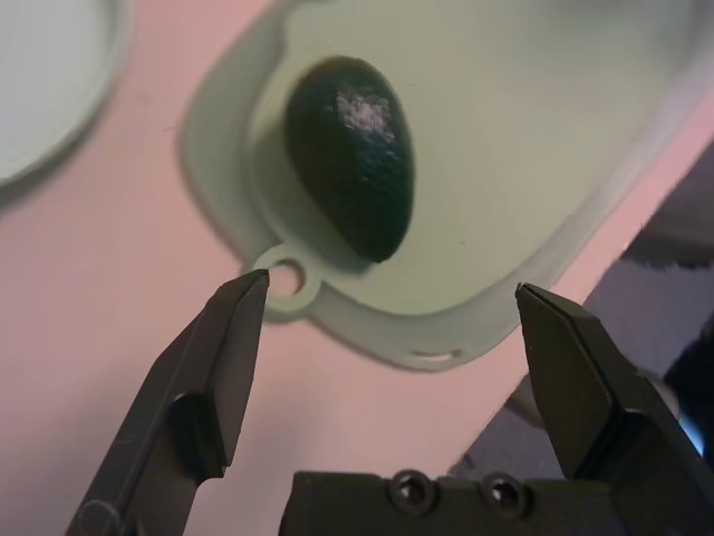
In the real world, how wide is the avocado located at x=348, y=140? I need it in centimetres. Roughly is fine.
Probably around 6 cm.
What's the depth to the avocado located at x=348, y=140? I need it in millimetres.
196 mm or so.
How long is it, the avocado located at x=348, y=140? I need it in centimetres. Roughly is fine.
It's 9 cm long.
